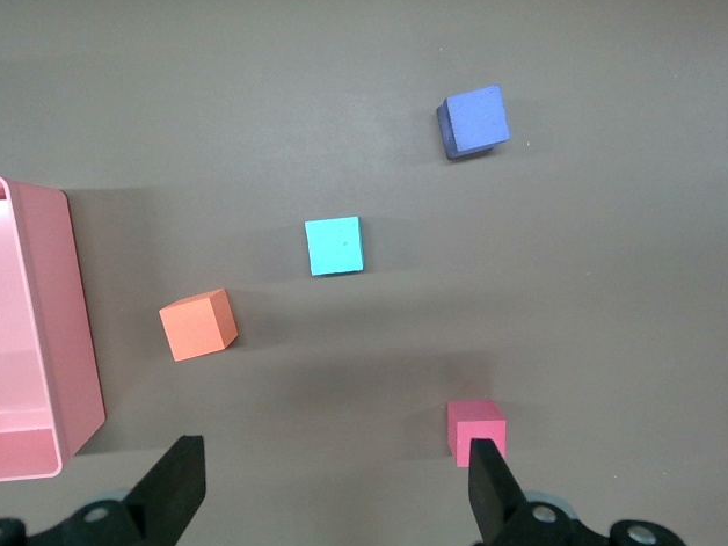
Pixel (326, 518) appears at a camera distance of 60.6 cm.
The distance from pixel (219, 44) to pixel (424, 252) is 34.2 cm.
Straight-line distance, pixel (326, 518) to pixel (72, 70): 64.5 cm.
